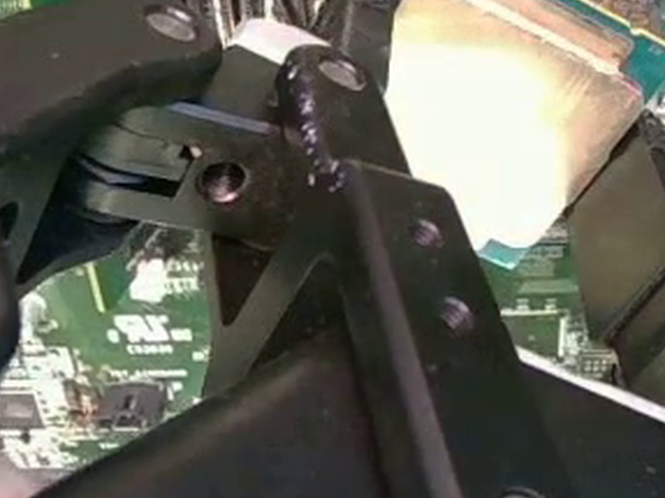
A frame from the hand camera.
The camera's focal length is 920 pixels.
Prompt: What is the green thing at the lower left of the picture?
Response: A green circuit board

Prompt: What's the depth to the spot at (147,309), in inches?
Response: 9.0 inches.

Prompt: the depth at the point at (503,119), in inches?
Response: 5.5 inches.

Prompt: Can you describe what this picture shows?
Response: A close-up view past black gripper parts with screw holes, showing green circuit boards with electronic components and a shiny, brightly lit pale surface at the upper right.

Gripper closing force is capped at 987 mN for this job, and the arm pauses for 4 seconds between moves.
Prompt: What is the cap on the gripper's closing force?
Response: The closing force is capped at 987 mN.

Prompt: which one closer to camera, the spot at (221,116) or the spot at (534,309)?
Response: The spot at (221,116).

Prompt: The spot at (174,216) — depth, in inches?
Response: 4.1 inches.

